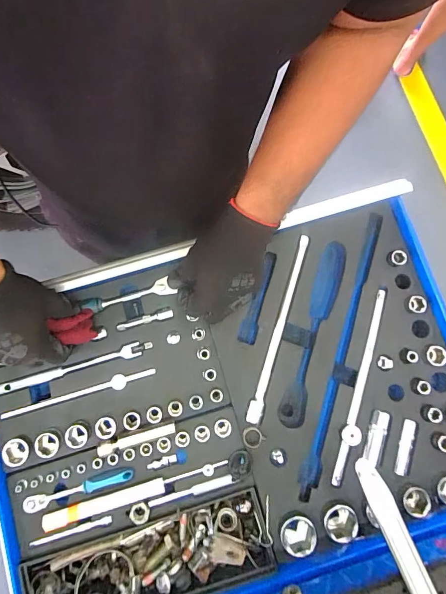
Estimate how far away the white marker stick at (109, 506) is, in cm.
42.0
